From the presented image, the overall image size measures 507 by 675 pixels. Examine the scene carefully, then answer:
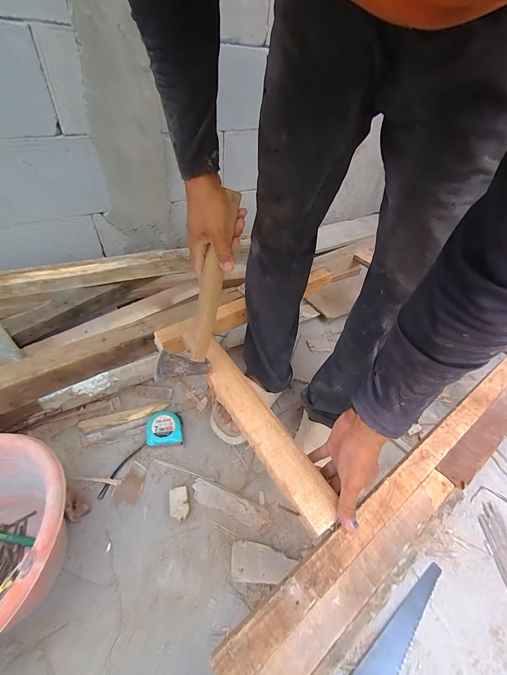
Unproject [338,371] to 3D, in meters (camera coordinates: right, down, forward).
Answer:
(0.181, 0.073, 0.627)

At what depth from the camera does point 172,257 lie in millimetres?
846

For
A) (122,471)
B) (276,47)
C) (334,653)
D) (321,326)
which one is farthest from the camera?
(321,326)

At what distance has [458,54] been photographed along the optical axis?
309 mm

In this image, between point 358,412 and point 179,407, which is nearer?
point 358,412

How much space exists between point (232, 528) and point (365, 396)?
0.411 m

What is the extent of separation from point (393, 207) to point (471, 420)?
0.398 m

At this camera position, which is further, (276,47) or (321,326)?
(321,326)

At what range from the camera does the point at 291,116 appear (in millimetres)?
420

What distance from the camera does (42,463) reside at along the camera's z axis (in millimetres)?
462

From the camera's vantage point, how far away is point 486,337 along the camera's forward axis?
0.271 meters

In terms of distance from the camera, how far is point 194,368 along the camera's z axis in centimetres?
52.6

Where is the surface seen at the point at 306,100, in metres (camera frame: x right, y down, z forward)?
(0.072, -0.326, 0.405)

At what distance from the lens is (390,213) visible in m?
0.416

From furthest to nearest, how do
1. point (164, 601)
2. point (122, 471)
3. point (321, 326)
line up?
point (321, 326) > point (122, 471) > point (164, 601)

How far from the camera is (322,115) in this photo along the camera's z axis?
0.409m

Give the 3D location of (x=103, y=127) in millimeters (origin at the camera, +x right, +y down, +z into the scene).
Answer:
(-380, -534, 749)

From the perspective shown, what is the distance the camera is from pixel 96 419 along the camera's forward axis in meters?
0.701

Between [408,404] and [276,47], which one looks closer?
[408,404]

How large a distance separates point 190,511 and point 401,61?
2.551 ft

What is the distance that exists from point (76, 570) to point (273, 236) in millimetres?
681

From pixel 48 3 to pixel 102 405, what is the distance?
32.97 inches

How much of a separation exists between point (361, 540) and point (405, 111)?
55.1 cm
